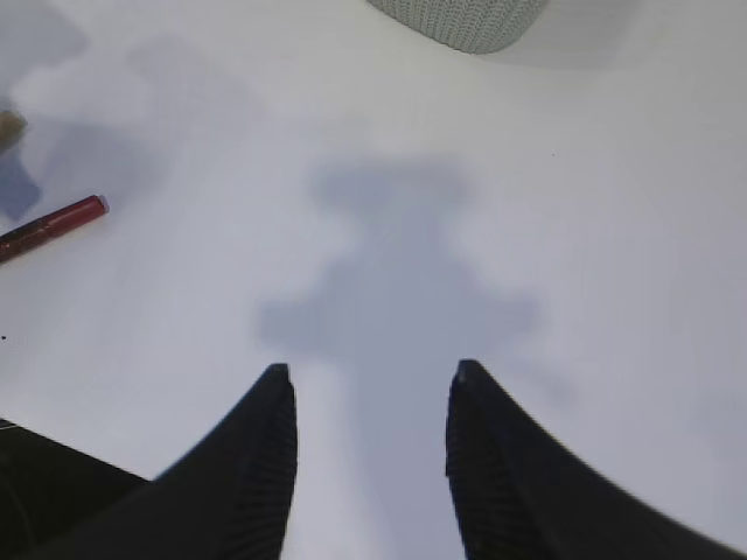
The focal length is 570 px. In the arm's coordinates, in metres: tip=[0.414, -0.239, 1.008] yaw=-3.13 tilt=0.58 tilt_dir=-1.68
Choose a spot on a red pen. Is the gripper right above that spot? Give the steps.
Red pen: pixel (61, 222)
Going straight down, the gripper lands at: (334, 357)
Gap right in the image ≈ -0.160 m
Gap up in the image ≈ 0.082 m
Image right, in the arm's axes = (cos(yaw), sin(yaw)) = (cos(-3.13), sin(-3.13)) = (-1.000, -0.012)
Image up, in the arm's axes = (-sin(yaw), cos(yaw)) = (0.012, -1.000)
Move = gap right * image right + gap up * image up = -0.160 * (-1.000, -0.012) + 0.082 * (0.012, -1.000) = (0.161, -0.080) m
New position = tip + move = (0.414, -0.239) + (0.161, -0.080) = (0.575, -0.319) m
Distance to move = sqrt(0.161^2 + (-0.080)^2) = 0.180 m
Lined up (within 0.02 m)? 0.180 >= 0.02, so no
